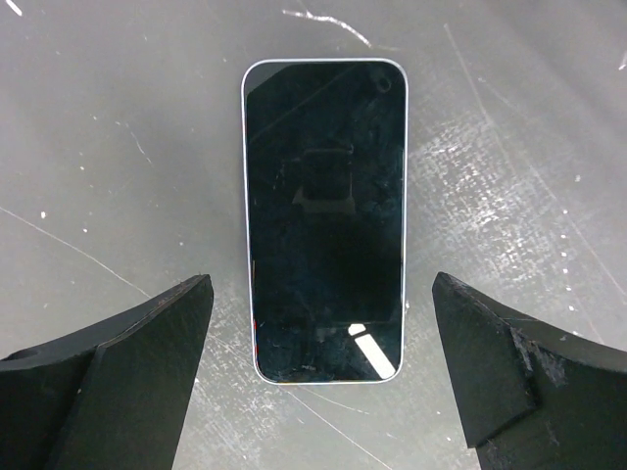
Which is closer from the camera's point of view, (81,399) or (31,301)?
(81,399)

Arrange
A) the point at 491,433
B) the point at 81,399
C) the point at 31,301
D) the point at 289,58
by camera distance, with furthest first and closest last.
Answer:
the point at 31,301
the point at 289,58
the point at 491,433
the point at 81,399

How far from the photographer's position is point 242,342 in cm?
19.0

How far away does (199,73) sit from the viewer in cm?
16.7

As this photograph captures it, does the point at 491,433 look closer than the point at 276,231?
Yes

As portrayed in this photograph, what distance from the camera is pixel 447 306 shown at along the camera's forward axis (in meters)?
0.132

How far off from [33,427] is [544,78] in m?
0.204

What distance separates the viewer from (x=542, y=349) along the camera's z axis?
7.7cm

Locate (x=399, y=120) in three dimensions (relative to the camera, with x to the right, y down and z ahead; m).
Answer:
(0.035, -0.049, 0.164)

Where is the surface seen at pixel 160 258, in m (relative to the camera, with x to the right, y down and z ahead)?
(-0.076, 0.011, 0.182)

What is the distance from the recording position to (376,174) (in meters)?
0.168

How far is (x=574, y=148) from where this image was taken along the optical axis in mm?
171

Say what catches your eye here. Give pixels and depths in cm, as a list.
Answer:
- phone [325,195]: 17.0 cm

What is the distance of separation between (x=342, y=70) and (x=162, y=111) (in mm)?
82

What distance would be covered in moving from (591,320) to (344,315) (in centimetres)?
12.2

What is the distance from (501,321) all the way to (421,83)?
11.3cm

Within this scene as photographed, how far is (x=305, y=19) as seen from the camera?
0.162 metres

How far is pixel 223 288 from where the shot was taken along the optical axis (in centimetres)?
18.4
